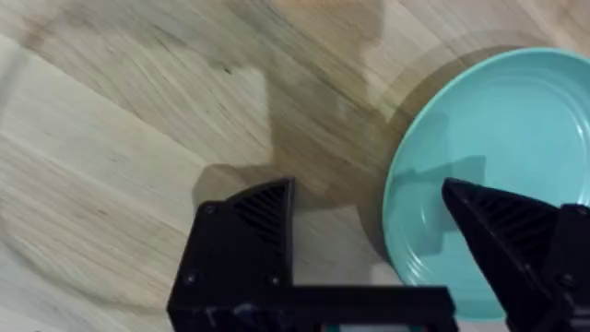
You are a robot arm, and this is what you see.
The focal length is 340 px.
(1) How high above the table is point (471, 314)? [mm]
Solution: 24
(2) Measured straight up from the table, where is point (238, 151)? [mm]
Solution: 0
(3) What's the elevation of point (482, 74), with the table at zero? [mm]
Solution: 15
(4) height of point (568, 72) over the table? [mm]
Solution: 17
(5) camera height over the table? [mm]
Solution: 198
